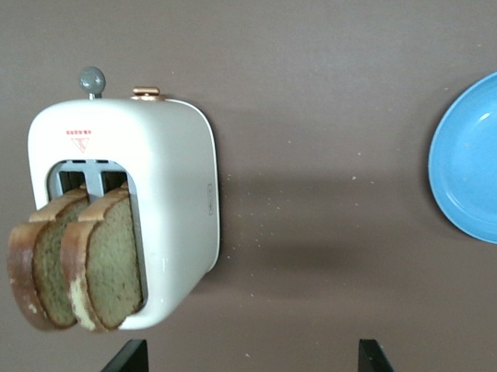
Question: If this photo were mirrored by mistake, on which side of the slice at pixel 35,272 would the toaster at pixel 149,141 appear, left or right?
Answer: Left

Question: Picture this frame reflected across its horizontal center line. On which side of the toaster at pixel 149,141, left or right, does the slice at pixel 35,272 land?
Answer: Left

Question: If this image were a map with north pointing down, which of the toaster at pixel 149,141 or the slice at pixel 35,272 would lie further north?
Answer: The slice

